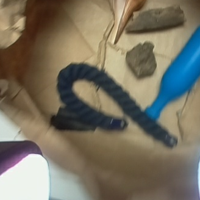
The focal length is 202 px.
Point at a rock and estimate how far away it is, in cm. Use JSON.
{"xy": [141, 59], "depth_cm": 24.4}
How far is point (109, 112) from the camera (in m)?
0.248
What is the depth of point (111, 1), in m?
0.259
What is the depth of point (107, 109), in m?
0.249
